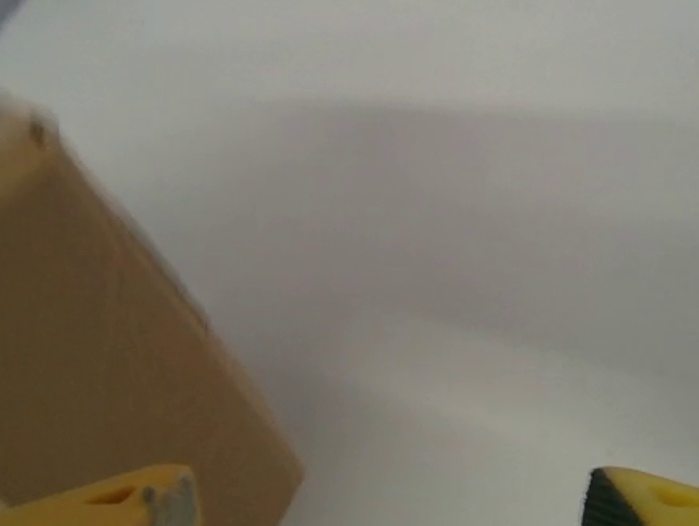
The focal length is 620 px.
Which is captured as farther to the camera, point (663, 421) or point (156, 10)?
point (156, 10)

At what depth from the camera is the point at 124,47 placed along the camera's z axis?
1.917 feet

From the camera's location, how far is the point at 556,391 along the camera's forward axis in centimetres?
25.9

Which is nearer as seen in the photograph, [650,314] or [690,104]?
[650,314]

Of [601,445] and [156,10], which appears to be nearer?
[601,445]

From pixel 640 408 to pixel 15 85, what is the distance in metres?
0.655

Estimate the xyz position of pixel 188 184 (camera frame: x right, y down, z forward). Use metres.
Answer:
(-0.111, -0.055, 0.440)

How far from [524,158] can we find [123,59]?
1.336 feet

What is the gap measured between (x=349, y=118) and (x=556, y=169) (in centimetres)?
14.5

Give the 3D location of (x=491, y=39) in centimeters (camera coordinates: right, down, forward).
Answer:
(8.8, -13.9, 38.2)

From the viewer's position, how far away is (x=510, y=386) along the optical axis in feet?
0.883

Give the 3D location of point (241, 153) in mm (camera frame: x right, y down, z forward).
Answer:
(-74, -75, 432)

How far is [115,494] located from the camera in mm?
83

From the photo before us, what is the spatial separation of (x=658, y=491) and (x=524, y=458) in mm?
183

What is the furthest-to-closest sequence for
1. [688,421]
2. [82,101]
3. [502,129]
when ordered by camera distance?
[82,101]
[502,129]
[688,421]

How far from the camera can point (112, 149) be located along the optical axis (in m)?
0.506

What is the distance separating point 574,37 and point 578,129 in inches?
2.75

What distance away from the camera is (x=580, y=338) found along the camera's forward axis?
10.46 inches

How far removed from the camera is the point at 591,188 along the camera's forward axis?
0.983 ft

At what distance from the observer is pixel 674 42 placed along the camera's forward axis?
321 millimetres

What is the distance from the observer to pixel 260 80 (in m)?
0.465

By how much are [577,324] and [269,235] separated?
0.626 feet

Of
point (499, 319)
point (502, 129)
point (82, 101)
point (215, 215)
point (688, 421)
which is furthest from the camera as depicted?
point (82, 101)
